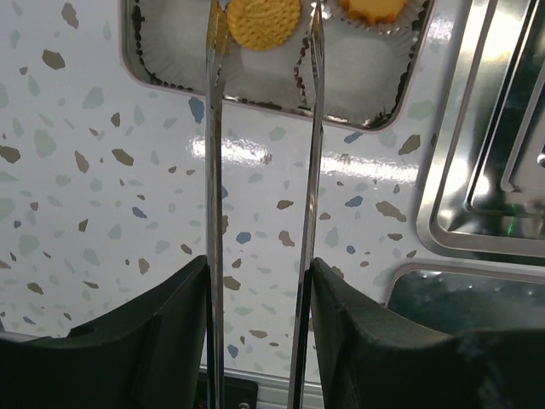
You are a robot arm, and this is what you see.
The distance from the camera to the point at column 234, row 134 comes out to 27.9 cm.
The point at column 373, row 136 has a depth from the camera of 26.7 cm.
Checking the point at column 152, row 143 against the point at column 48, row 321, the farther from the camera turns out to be the point at column 48, row 321.
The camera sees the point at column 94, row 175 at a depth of 30.9 cm.
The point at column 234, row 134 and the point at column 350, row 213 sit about 12.3 cm from each other.
